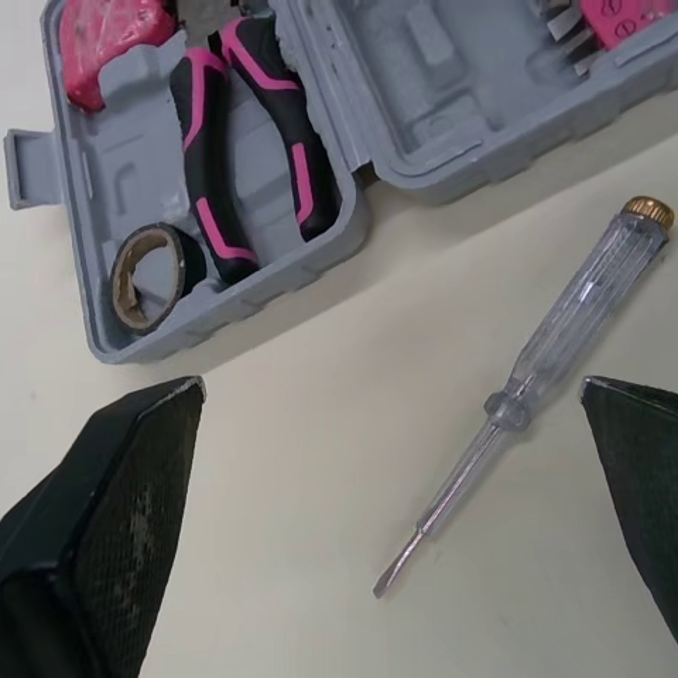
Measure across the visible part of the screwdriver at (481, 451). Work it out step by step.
True size ≈ 13.0 cm
Edges: (378, 596), (660, 202)
Apparent size = sqrt((660 - 378)^2 + (596 - 202)^2) = 485 px
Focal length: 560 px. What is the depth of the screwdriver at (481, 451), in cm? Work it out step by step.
Distance from the camera = focal length * true size / apparent size = 560 * 13.0 / 485 = 15.0 cm
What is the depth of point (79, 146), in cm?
24.6
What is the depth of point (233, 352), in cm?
19.6
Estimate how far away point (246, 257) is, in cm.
18.6
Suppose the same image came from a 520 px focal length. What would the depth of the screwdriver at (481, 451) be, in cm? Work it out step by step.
Distance from the camera = focal length * true size / apparent size = 520 * 13.0 / 485 = 13.9 cm
